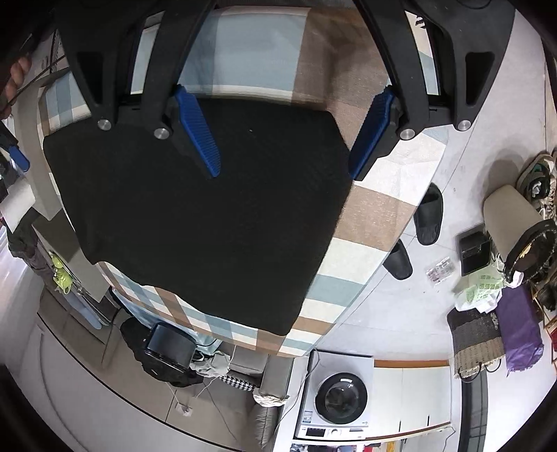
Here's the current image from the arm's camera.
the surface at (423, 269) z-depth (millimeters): 1009
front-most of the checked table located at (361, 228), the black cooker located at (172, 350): checked table
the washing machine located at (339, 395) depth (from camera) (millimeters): 1738
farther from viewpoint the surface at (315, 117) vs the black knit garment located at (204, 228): black knit garment located at (204, 228)
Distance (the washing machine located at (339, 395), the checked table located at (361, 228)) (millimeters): 2322
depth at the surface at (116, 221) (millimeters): 294
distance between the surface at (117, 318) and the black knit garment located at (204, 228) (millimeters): 3065
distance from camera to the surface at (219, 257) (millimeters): 295
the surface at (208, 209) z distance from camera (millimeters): 240
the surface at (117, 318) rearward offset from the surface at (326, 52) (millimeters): 1989
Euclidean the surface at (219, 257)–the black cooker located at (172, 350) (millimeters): 1192
